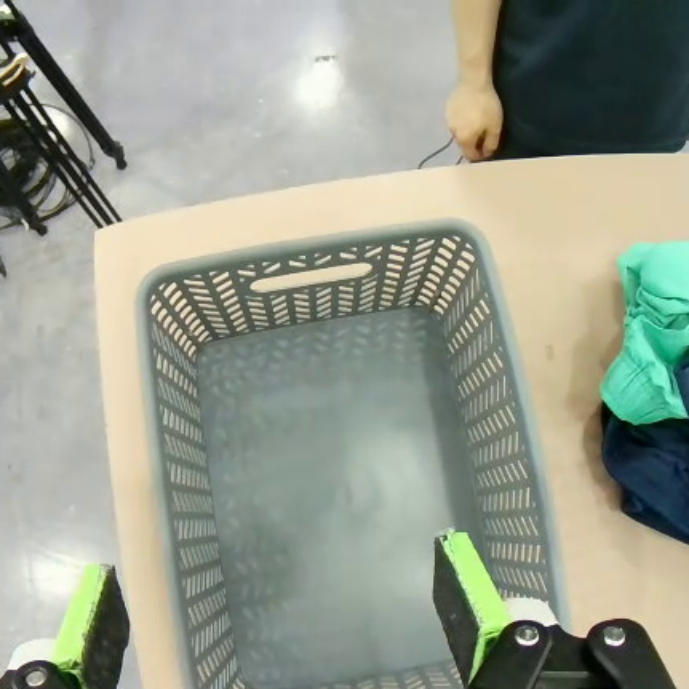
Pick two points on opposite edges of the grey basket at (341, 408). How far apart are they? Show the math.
Physical size ≈ 21.9 cm
Edges: (168, 516), (535, 465)
Size in pixels = √((535 - 168)² + (516 - 465)²) = 371 px
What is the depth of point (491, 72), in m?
0.634
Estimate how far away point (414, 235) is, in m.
0.353
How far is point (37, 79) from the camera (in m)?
1.660
